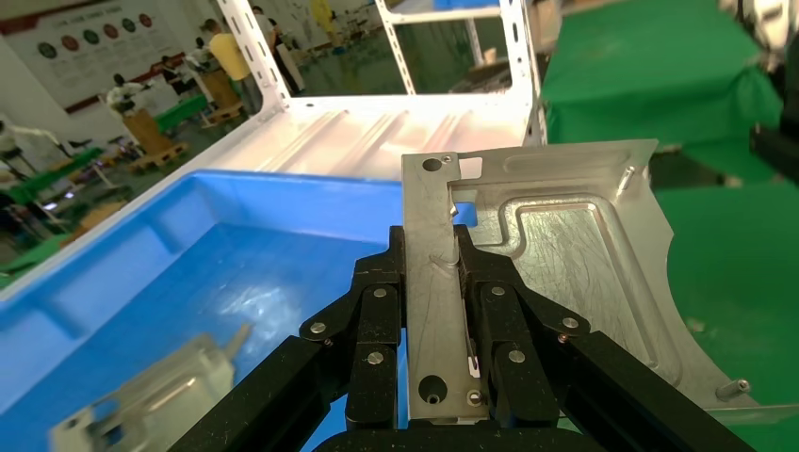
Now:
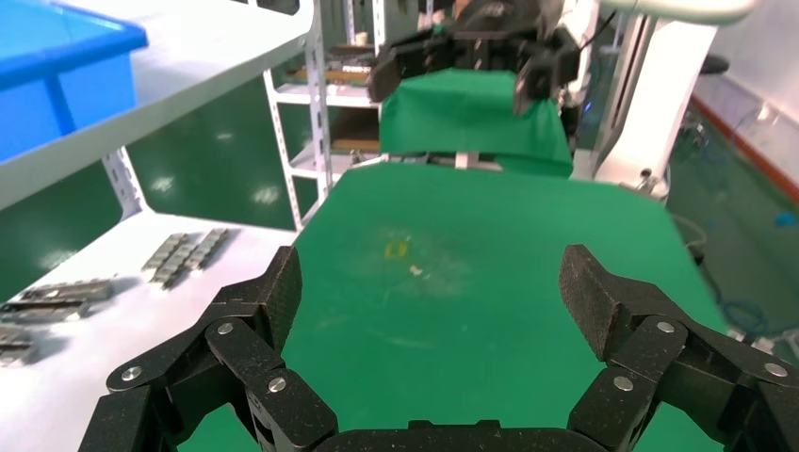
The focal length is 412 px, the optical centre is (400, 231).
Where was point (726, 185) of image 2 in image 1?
out of view
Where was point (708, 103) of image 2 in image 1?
out of view
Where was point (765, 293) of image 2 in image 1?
out of view
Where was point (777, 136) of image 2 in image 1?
out of view
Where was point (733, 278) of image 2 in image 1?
out of view
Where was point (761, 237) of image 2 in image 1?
out of view
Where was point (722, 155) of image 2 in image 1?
out of view
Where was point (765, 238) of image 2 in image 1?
out of view
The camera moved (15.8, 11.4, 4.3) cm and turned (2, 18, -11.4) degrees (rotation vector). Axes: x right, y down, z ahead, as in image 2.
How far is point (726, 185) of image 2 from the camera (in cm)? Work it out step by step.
Match in image 1: out of view, so can't triangulate
Depth ≈ 274.1 cm
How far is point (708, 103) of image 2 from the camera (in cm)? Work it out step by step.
Match in image 1: out of view, so can't triangulate
Depth ≈ 353.6 cm
